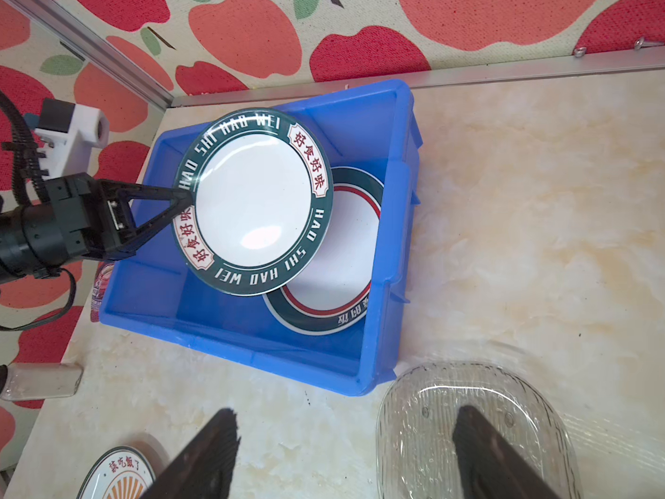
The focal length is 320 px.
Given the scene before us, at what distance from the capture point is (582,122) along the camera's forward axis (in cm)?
27.8

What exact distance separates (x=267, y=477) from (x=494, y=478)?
0.338 metres

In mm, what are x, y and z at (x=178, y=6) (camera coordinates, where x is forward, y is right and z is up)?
(456, -219, 326)

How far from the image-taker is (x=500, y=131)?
31.3 centimetres

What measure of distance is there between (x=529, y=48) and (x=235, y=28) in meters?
0.386

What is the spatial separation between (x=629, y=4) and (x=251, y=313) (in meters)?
0.476

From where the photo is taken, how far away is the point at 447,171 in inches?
12.95

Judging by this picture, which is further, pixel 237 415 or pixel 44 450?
pixel 44 450

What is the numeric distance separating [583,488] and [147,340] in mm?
530

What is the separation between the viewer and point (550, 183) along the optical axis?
278 millimetres

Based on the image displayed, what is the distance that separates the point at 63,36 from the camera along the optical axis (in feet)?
1.847

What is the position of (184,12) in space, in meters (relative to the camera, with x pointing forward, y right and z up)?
(0.461, -0.213, 0.322)

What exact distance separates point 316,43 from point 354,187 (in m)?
0.216

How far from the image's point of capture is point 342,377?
22.1 cm

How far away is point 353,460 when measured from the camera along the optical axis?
0.976ft

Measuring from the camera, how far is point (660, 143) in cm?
24.5

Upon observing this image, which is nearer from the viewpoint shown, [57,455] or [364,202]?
[364,202]

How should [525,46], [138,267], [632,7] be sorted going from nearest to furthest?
[632,7] < [525,46] < [138,267]

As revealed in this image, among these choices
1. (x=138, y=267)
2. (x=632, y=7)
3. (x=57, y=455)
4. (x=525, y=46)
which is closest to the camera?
(x=632, y=7)

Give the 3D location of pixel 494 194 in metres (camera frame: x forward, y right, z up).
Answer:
(0.299, 0.157, 0.050)

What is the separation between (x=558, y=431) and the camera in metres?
0.230

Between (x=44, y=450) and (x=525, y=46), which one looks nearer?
(x=525, y=46)

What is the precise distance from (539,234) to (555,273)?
0.034m
